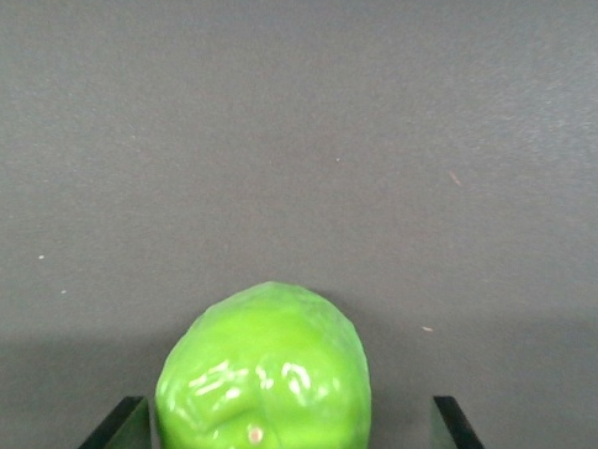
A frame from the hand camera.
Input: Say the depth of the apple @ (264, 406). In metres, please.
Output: The depth is 0.133 metres.
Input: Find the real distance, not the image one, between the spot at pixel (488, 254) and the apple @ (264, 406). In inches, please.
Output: Around 4.7 inches.
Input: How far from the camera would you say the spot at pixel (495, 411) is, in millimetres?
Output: Roughly 198 millimetres.
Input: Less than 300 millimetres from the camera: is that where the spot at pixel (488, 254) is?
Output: Yep
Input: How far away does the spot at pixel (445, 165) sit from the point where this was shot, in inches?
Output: It's roughly 8.0 inches from the lens.
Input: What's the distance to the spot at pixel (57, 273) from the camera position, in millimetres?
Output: 204 millimetres or so.
